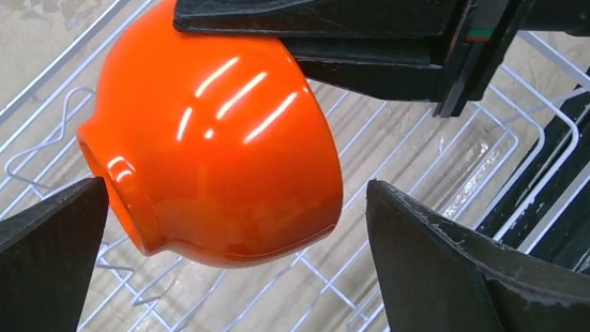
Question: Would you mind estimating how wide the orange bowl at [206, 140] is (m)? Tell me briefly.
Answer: A gripper closing on the orange bowl at [206, 140] needs an opening of about 0.07 meters.

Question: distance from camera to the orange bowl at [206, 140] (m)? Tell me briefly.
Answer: The estimated depth of the orange bowl at [206, 140] from the camera is 0.13 meters.

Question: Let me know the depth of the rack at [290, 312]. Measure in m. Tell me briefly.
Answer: Looking through the camera, the rack at [290, 312] is about 0.39 meters away.

